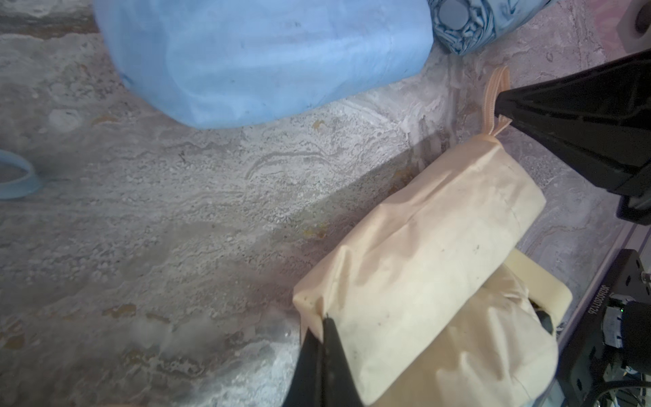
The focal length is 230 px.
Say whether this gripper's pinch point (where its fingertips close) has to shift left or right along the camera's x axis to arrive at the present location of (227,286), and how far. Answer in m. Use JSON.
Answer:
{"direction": "left", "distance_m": 0.049}

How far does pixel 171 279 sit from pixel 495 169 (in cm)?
18.2

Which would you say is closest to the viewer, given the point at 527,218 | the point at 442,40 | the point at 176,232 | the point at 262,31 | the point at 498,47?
the point at 262,31

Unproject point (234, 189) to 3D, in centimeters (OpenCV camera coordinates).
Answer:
(-4.8, -0.5, 12.3)

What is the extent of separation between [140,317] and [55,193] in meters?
0.06

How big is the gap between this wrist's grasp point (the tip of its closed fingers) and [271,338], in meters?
0.04

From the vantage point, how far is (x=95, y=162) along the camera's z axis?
10.3cm

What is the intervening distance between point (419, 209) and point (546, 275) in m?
0.10

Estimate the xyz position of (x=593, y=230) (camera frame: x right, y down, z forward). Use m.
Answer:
(0.310, 0.032, 0.261)

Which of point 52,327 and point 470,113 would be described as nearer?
point 52,327

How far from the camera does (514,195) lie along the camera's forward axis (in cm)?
13.2

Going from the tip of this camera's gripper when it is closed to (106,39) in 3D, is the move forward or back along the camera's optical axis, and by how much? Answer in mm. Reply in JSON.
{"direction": "back", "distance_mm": 38}

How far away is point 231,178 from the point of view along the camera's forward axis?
0.12 metres

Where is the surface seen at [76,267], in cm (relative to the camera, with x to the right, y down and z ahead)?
(-10.5, 2.7, 9.7)

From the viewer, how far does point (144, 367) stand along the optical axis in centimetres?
10.2

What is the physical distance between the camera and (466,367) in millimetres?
116

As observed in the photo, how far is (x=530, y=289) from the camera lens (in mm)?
141

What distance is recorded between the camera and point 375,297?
0.10 metres

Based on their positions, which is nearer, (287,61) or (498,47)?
(287,61)

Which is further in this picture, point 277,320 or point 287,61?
point 277,320

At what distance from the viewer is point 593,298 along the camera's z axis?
0.805ft

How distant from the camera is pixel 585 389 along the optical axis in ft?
0.69

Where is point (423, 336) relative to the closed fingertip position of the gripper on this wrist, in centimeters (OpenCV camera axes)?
(4.7, 1.0, 1.1)

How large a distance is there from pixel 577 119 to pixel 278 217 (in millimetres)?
179

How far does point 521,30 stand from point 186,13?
0.33m

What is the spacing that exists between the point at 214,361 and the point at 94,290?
0.06m

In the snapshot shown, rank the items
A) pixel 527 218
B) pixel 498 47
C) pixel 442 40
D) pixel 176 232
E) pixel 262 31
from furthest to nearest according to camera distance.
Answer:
pixel 498 47
pixel 442 40
pixel 527 218
pixel 176 232
pixel 262 31
